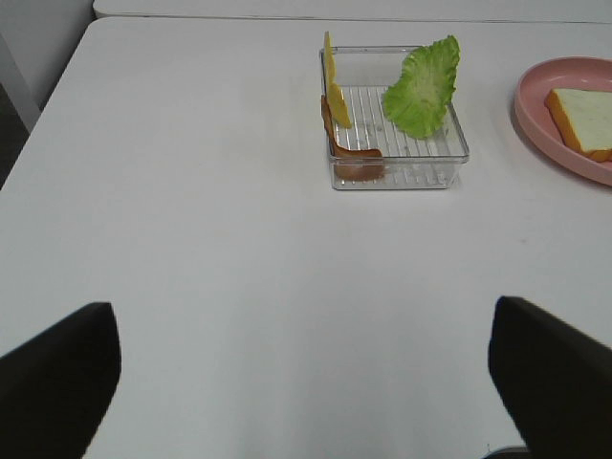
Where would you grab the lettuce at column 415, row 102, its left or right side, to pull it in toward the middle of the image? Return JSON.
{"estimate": "left"}
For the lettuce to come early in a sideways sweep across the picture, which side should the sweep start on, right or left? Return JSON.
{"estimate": "right"}
